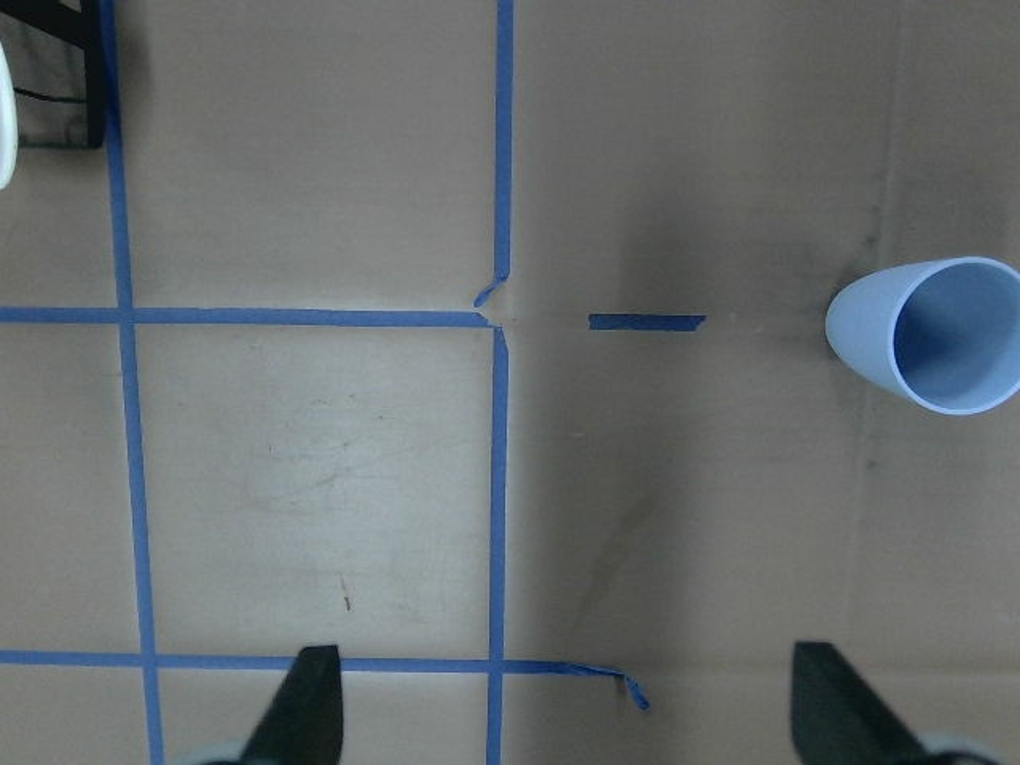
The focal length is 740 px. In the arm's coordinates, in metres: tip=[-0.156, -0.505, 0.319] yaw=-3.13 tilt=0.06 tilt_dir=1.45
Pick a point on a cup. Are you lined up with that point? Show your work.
Cup: pixel (929, 330)
Where the gripper would land: (537, 394)
Offset right in the image ≈ 0.239 m
Offset up in the image ≈ 0.041 m
Image right, in the arm's axes = (cos(yaw), sin(yaw)) = (cos(-3.13), sin(-3.13)) = (-1.000, -0.012)
Image up, in the arm's axes = (-sin(yaw), cos(yaw)) = (0.012, -1.000)
Move = offset right * image right + offset up * image up = 0.239 * (-1.000, -0.012) + 0.041 * (0.012, -1.000) = (-0.239, -0.044) m
Target = tip + move = (-0.156, -0.505) + (-0.239, -0.044) = (-0.395, -0.549) m
Length of the move = sqrt((-0.239)^2 + (-0.044)^2) = 0.243 m
Lined up (within 0.02 m)? 0.243 >= 0.02, so no
